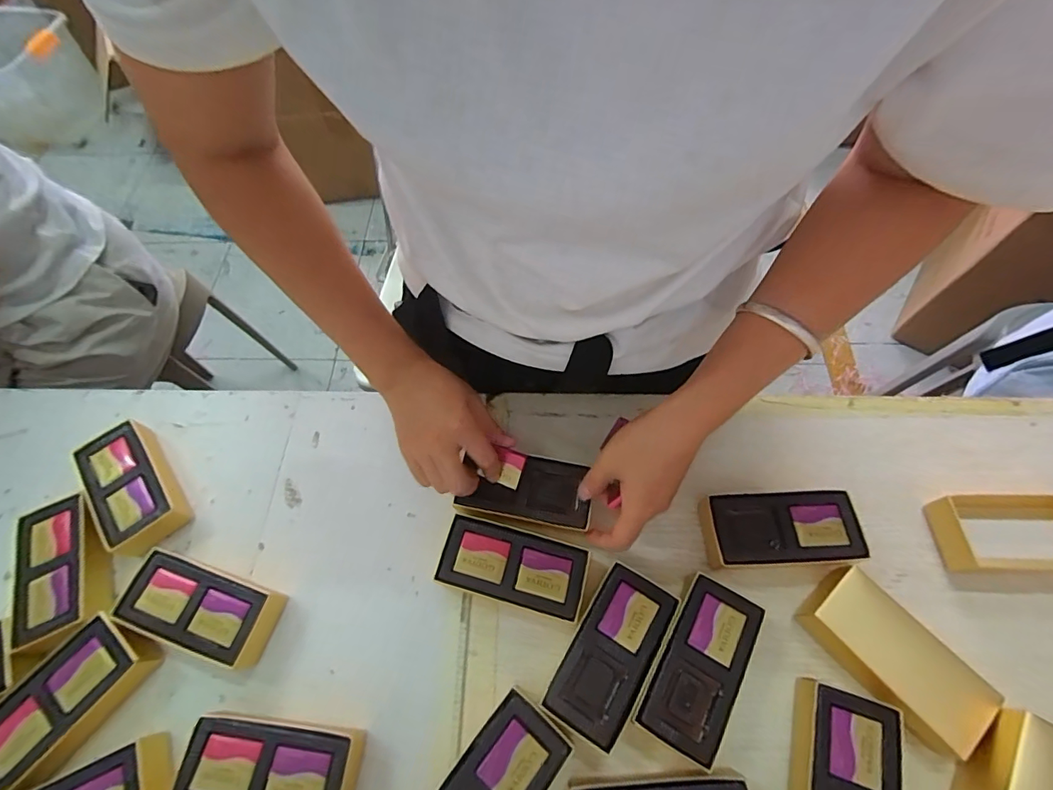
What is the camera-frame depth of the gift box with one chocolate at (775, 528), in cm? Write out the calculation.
Opposite edges: (702, 531), (860, 526)
Actual span across the view ≈ 12.9 cm
Span in the image = √((860 - 702)² + (531 - 526)²) = 158 px
Focal length ≈ 480 px
Distance = focal length × actual span / span in the image = 480 × 12.9 / 158 = 39.2 cm
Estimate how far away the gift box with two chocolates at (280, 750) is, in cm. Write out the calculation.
Opposite edges: (185, 750), (364, 750)
Actual span across the view ≈ 12.4 cm
Span in the image = 364 - 185 = 179 px
Distance = focal length × actual span / span in the image = 480 × 12.4 / 179 = 33.3 cm
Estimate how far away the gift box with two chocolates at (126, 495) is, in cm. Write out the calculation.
Opposite edges: (103, 433), (158, 544)
Actual span across the view ≈ 11.2 cm
Span in the image = √((158 - 103)² + (544 - 433)²) = 124 px
Distance = focal length × actual span / span in the image = 480 × 11.2 / 124 = 43.4 cm
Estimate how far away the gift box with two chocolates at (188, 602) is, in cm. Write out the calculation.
Opposite edges: (127, 586), (269, 639)
Actual span across the view ≈ 12.1 cm
Span in the image = √((269 - 127)² + (639 - 586)²) = 152 px
Distance = focal length × actual span / span in the image = 480 × 12.1 / 152 = 38.2 cm
